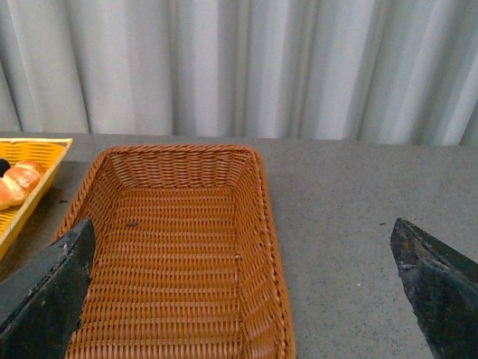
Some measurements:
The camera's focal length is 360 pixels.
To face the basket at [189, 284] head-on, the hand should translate 2.8 cm to the left and 26.6 cm down.
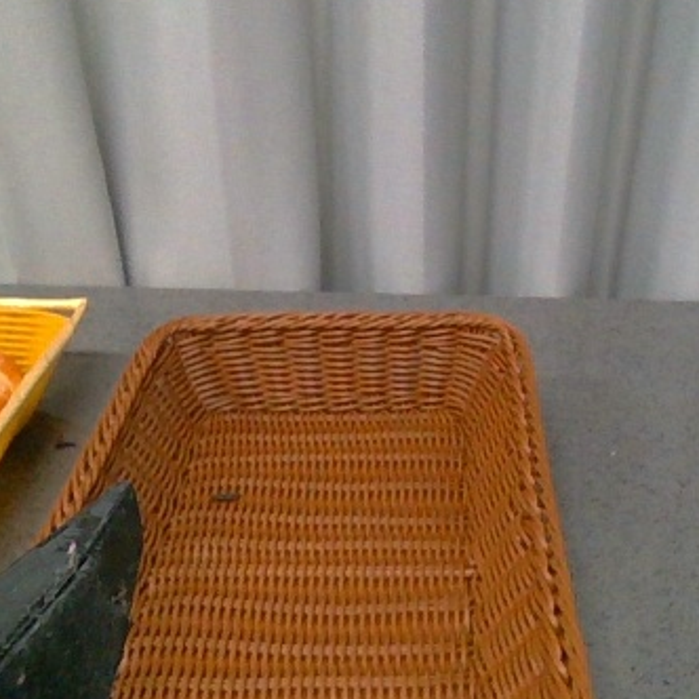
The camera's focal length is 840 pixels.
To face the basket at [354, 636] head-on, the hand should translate 3.1 cm to the left and 26.7 cm down.
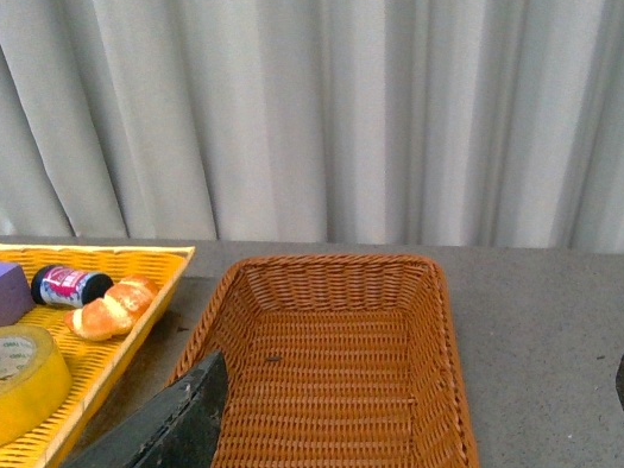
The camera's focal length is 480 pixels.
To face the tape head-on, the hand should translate 30.8 cm to the left and 22.5 cm down.
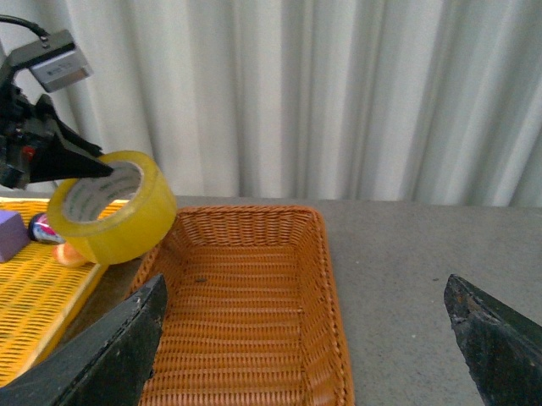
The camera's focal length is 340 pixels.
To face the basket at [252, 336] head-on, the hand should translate 3.1 cm to the left and 26.5 cm down.
